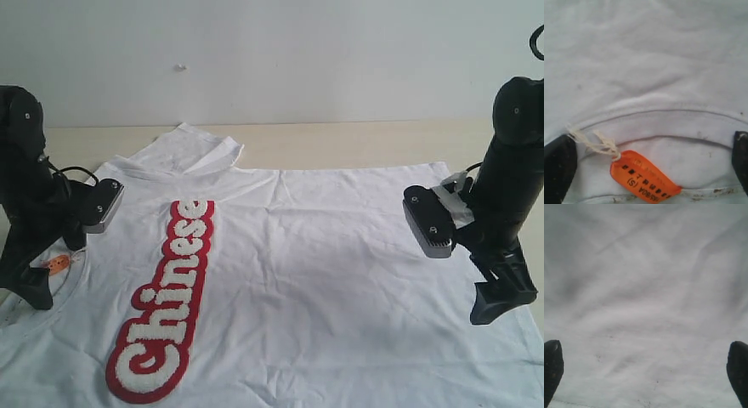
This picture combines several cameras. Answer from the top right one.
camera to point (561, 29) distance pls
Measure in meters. 0.102 m
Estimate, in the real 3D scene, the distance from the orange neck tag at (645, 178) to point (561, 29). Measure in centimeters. 8.8 cm
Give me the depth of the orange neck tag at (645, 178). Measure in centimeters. 11.8 cm
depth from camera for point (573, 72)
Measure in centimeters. 11.0 cm
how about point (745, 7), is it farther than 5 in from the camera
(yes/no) No
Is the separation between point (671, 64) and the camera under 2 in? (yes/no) No
